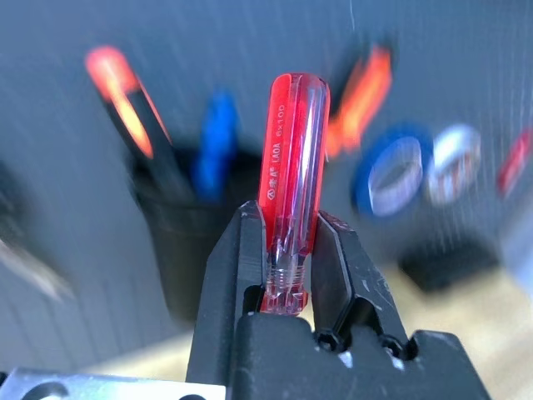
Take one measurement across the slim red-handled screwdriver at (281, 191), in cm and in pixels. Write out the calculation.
Actual size: about 2.2 cm
Edge pixels: (260, 189), (320, 196)
Apparent size = sqrt((320 - 260)^2 + (196 - 189)^2) = 60 px
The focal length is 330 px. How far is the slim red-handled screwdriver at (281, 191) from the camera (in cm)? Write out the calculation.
Depth = focal length * actual size / apparent size = 330 * 2.2 / 60 = 12.1 cm
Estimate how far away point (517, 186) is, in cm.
56.9
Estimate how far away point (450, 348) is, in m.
0.066
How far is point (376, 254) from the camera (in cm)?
48.1
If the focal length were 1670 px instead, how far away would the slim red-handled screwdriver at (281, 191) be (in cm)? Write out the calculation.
Depth = focal length * actual size / apparent size = 1670 * 2.2 / 60 = 61.2 cm
